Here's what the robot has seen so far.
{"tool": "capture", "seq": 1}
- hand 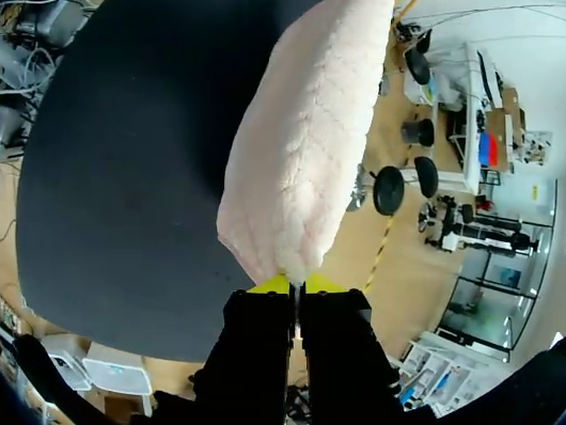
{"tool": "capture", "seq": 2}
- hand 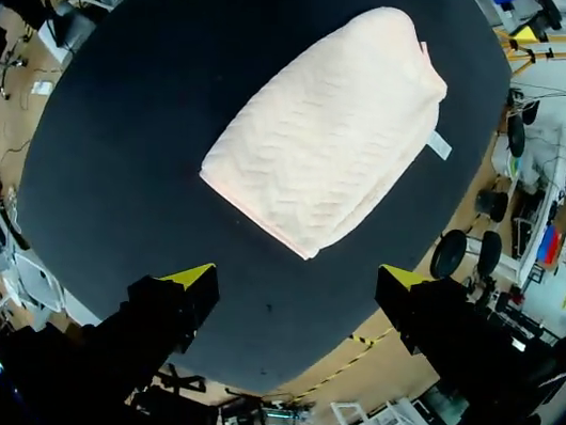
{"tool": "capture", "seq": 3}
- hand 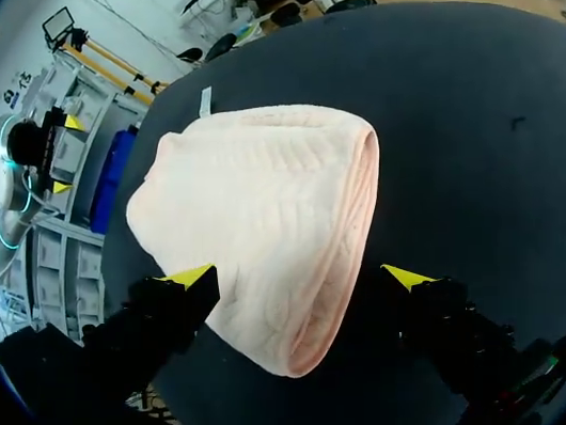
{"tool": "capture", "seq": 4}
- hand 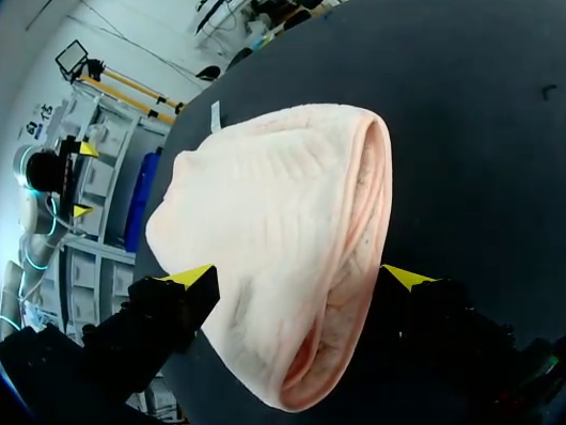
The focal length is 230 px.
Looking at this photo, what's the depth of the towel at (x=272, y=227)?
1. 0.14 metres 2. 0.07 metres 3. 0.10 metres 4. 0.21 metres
1
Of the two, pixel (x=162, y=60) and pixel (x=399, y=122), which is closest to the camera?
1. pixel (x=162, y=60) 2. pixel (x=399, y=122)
2
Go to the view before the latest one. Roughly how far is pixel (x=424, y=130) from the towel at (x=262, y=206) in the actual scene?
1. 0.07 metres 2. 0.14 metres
2
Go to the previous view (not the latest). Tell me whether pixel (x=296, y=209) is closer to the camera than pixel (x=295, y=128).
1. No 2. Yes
2
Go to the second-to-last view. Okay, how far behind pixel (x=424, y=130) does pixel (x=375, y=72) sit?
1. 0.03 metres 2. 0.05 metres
1
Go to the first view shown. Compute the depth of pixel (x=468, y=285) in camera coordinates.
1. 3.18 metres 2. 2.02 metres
1
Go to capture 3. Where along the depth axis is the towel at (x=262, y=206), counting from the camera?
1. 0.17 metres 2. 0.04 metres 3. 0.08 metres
1
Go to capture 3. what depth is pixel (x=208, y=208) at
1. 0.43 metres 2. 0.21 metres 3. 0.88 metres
2
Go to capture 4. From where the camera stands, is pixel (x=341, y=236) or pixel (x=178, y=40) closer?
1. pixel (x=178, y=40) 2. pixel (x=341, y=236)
2
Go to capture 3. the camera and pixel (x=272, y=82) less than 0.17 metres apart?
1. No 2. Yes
1
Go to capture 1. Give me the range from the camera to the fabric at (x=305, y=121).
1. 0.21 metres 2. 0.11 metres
2
